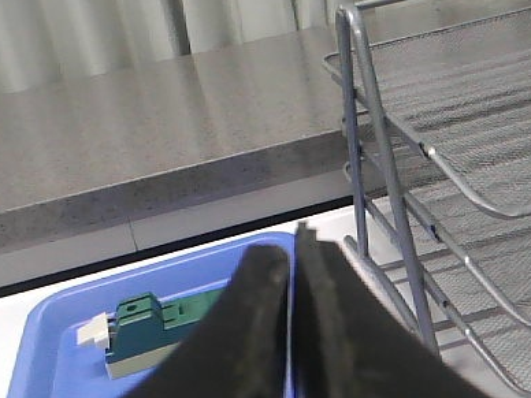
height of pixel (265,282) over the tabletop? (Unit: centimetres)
about 30.6 centimeters
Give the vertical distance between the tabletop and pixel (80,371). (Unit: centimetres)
about 0.0 centimeters
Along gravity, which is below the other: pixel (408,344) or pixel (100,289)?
pixel (100,289)
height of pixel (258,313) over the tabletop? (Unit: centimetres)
about 30.8 centimeters
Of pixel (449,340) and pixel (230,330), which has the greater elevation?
pixel (230,330)
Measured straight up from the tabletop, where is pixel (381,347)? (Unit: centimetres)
about 30.9 centimeters
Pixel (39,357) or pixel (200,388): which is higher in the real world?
pixel (200,388)
